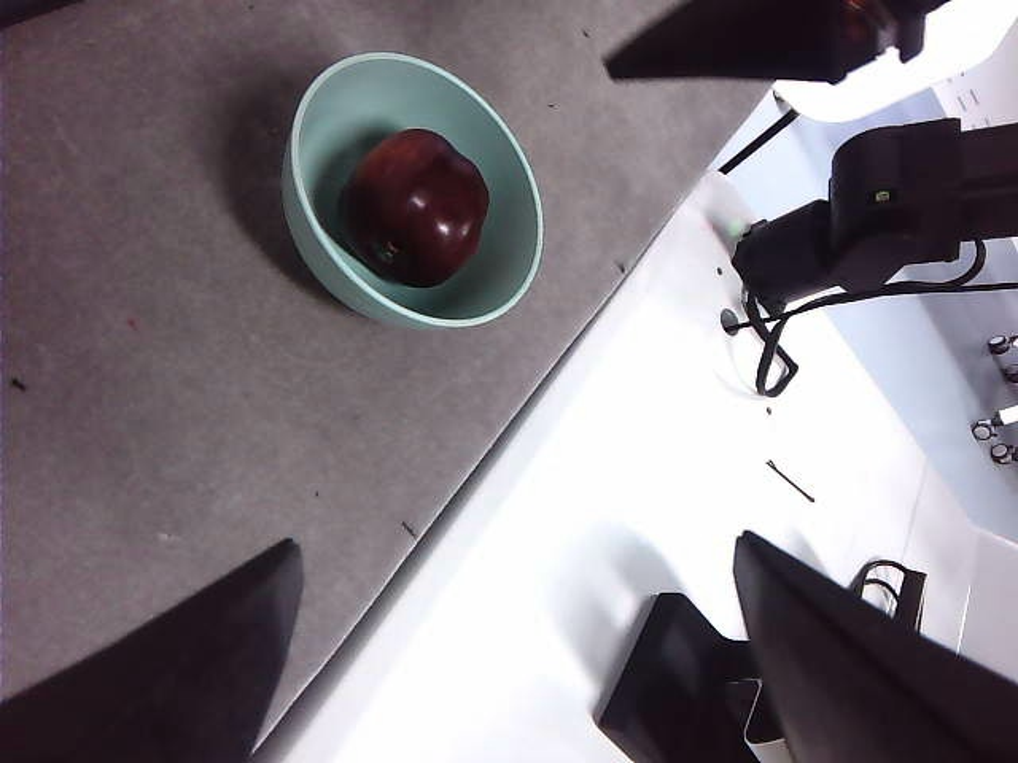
1. Before I do anything, I need to know how wide the plum is.
6.2 centimetres.
2. What's the camera depth reading for the plum?
30.7 centimetres.
